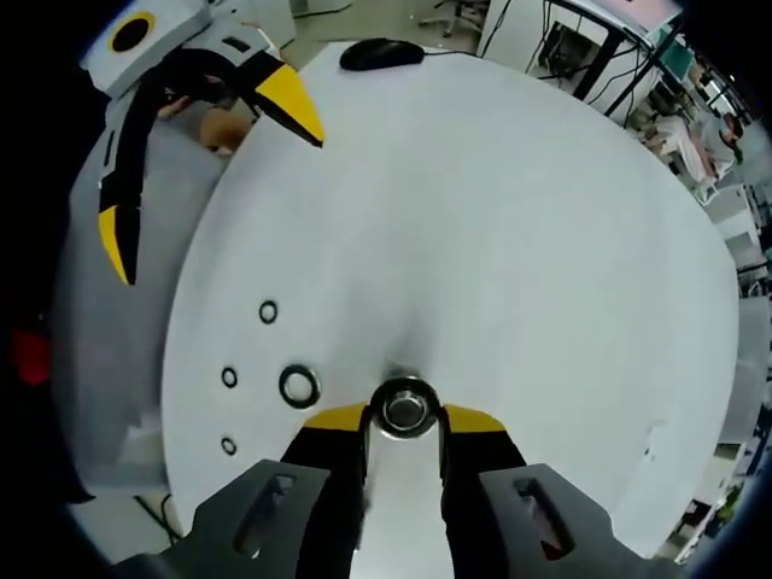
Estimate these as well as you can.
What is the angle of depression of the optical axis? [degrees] 80
